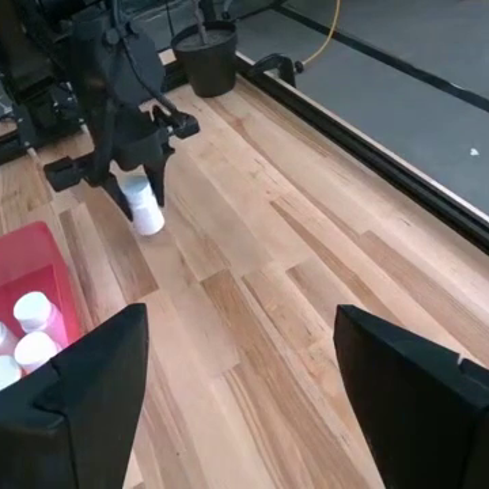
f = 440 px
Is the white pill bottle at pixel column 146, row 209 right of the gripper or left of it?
left

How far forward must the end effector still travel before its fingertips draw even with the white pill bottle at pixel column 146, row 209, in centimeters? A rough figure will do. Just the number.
42

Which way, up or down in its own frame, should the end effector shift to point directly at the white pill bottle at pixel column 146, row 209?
down

